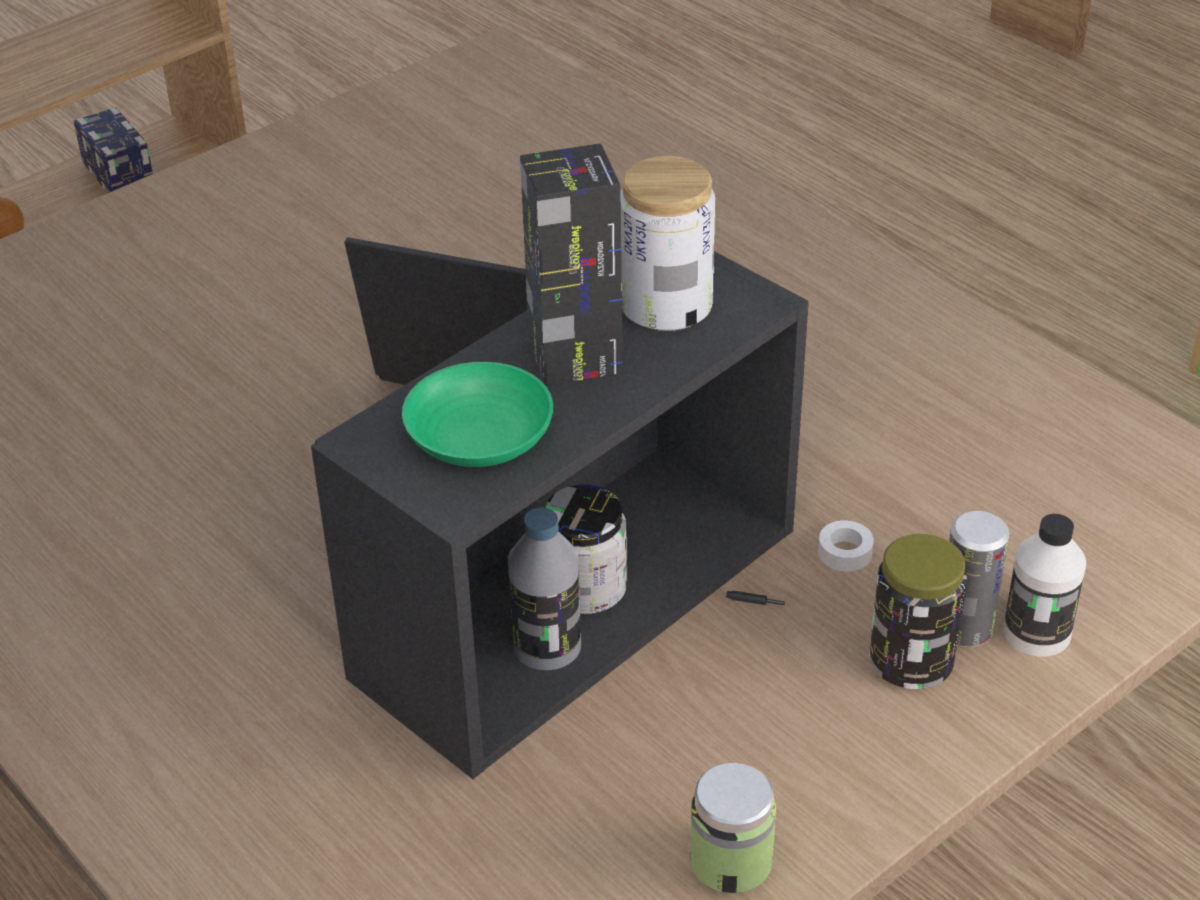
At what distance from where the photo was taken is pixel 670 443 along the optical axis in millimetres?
2025

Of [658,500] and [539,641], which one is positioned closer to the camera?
[539,641]

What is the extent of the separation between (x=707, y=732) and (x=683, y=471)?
34.2 centimetres

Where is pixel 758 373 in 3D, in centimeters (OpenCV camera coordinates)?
(15.2, -7.3, 186.3)

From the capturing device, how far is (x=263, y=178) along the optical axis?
8.138 ft

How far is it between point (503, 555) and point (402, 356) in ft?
1.005

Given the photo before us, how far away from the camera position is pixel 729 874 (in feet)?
5.302

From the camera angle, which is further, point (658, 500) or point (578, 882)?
point (658, 500)

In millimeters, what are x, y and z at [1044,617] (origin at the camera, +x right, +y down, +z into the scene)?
(411, 155, 1803)

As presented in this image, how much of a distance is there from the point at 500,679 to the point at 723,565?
0.260m

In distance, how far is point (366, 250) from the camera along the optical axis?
6.569ft

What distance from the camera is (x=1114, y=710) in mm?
2688

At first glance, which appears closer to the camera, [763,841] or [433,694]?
[763,841]

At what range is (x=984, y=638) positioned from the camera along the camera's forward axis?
184.0cm

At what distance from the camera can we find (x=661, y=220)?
167.1cm

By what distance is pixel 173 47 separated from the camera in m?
2.754

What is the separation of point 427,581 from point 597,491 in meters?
0.284
